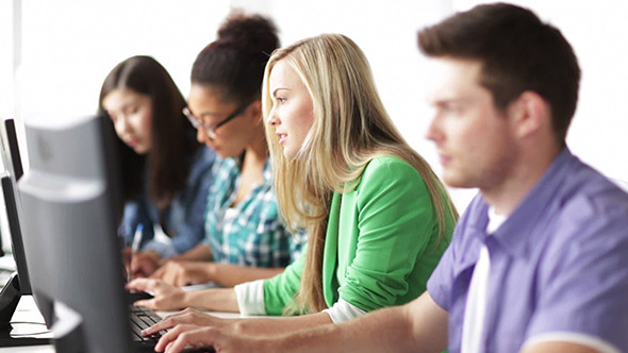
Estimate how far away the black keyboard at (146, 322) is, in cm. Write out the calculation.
Edge pixels: (139, 306), (139, 341)
Physical span ≈ 5.7 cm
Span in pixels = 341 - 306 = 35 px
Focal length ≈ 1270 px
Depth = focal length * physical span / span in pixels = 1270 * 5.7 / 35 = 206.8 cm
